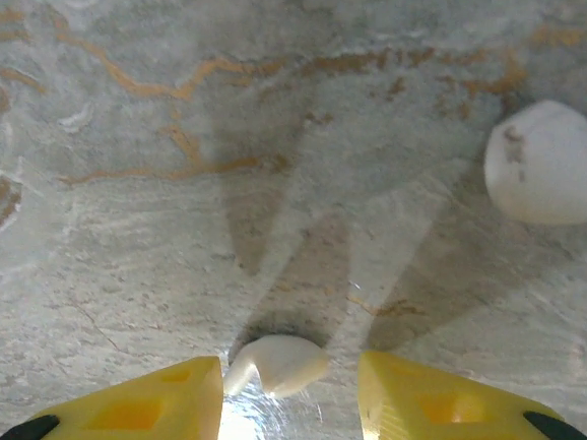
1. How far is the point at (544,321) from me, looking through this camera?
Its depth is about 79 mm.
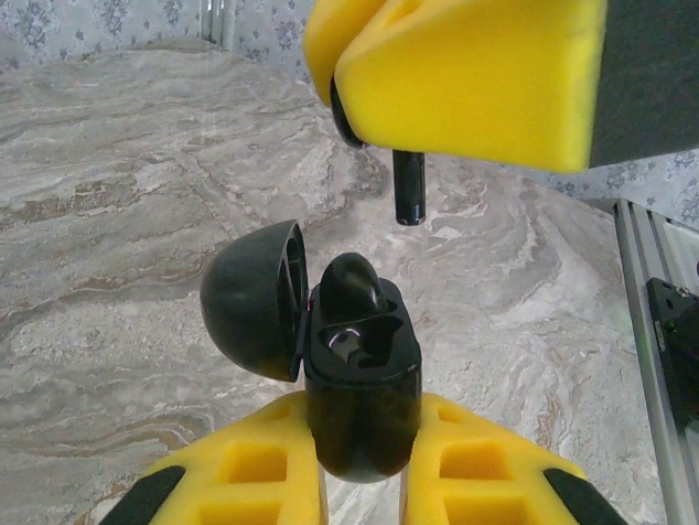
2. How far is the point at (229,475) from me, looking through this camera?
Its depth is about 65 mm.
